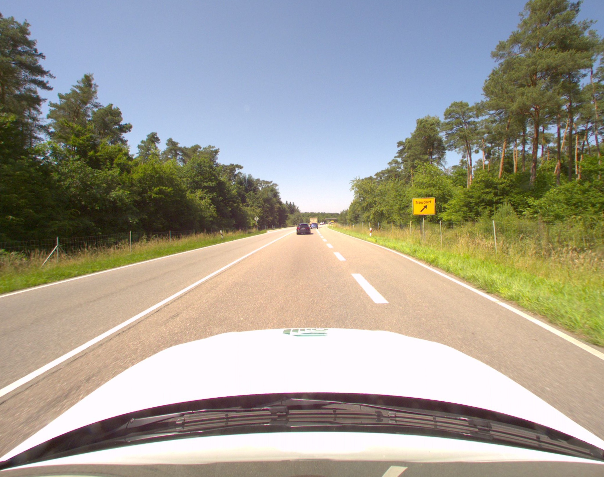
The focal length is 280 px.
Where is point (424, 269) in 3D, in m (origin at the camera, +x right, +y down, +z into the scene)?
(3.83, 0.94, 8.78)

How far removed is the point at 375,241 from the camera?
1989cm

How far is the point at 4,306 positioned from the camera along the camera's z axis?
18.4 feet

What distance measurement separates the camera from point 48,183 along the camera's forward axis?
18629 millimetres

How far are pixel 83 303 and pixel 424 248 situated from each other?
42.3 feet

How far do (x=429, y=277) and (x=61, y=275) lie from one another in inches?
419

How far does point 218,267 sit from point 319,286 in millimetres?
4608

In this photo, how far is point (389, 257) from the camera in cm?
1167

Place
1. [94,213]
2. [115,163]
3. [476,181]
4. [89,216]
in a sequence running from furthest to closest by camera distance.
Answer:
[476,181], [115,163], [94,213], [89,216]

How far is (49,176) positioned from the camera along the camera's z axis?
19.5 metres

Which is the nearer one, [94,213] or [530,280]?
[530,280]

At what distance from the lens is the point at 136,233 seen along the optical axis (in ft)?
75.3

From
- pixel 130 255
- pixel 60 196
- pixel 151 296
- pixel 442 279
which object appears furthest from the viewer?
pixel 60 196

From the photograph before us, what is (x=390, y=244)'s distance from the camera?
16.4 meters

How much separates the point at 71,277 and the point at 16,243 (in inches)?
466

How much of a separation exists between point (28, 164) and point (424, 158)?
47.1 m

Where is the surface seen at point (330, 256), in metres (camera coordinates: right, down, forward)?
(1.27, 0.77, 12.36)

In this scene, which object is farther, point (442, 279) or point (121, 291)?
point (442, 279)

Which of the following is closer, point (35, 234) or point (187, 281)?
point (187, 281)

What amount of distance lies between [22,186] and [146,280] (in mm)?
15553

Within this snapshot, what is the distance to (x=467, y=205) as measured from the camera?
95.6ft

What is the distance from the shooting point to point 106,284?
7477 mm

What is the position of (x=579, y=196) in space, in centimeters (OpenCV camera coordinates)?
(1737, -259, 1738)
